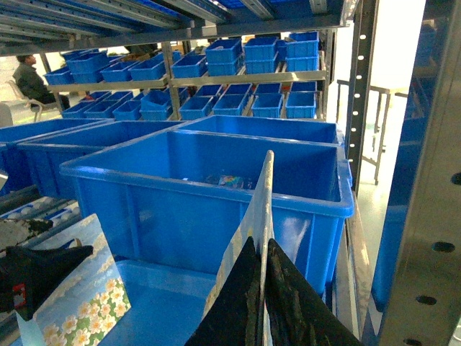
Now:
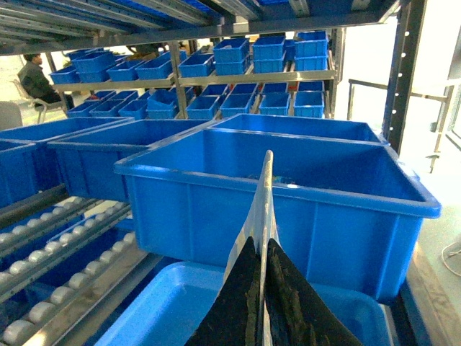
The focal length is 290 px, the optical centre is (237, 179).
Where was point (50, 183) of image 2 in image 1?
[23, 184]
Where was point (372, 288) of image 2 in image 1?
hidden
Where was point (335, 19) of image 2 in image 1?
[300, 22]
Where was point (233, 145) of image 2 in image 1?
[195, 146]
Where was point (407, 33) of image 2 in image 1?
[363, 36]
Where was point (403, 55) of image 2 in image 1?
[361, 58]
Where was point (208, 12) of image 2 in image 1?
[177, 16]
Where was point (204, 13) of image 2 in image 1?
[173, 17]
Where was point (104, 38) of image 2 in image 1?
[80, 41]
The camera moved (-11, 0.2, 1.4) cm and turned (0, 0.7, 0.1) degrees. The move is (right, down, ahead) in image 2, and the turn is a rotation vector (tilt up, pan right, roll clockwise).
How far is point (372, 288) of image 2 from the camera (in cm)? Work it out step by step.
In image 1: hidden, so can't triangulate
Estimated depth ≈ 42.3 cm
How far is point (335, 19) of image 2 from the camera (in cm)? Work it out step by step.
In image 1: (300, 22)
Lens distortion: small
With the camera's turn undone = (300, 22) rotated by (0, -0.7, -0.1) degrees = (296, 22)
Parallax in x = 296 − 335 = -39 px
Pixels from centre = 296 − 237 = 59 px
Depth = (focal length × move right − pixels from centre × move ahead) ÷ parallax = (290 × (-11) − 59 × 1.4) ÷ (-39) = (-3190 − 82.6) ÷ (-39) = -3272.6 ÷ (-39) = 83.9 cm
